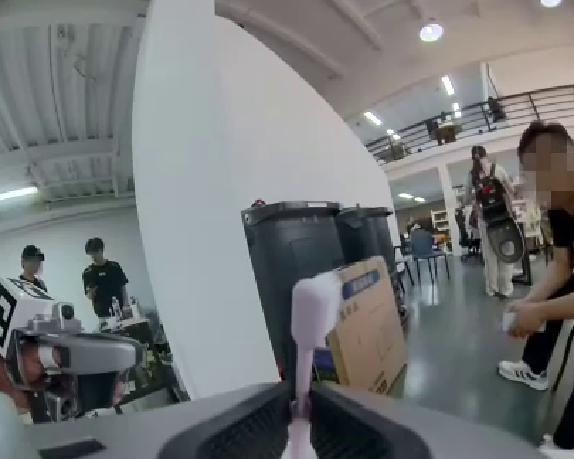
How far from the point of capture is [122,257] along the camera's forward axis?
3.233m

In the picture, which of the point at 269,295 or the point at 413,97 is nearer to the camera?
the point at 269,295

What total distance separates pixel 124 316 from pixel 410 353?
222.2 cm

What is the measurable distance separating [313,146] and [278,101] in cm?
60.2

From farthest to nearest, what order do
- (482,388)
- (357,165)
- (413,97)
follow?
1. (413,97)
2. (357,165)
3. (482,388)

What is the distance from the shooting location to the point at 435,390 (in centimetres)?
74.1

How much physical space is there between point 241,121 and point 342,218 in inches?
45.45

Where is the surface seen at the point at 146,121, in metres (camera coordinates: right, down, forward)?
(-0.346, -0.282, 0.478)

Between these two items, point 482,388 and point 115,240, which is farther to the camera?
point 115,240

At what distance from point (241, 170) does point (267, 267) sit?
98.9 cm

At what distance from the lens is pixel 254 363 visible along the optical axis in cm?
51.9

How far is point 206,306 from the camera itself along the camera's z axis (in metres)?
0.482

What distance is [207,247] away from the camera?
523mm

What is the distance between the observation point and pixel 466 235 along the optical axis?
3.542 m

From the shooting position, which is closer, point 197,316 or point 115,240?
point 197,316

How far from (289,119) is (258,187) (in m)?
0.973

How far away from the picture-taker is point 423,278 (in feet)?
9.853

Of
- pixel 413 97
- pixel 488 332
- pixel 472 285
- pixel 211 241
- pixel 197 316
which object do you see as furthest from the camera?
pixel 413 97

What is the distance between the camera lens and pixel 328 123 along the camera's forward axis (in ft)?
8.992

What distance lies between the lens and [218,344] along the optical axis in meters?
0.474

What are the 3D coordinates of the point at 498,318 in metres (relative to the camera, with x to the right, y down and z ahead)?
(1.721, 0.631, 1.166)

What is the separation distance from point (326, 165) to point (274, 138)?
0.742m

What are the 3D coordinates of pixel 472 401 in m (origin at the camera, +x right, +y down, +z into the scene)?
(0.863, 0.750, 0.567)
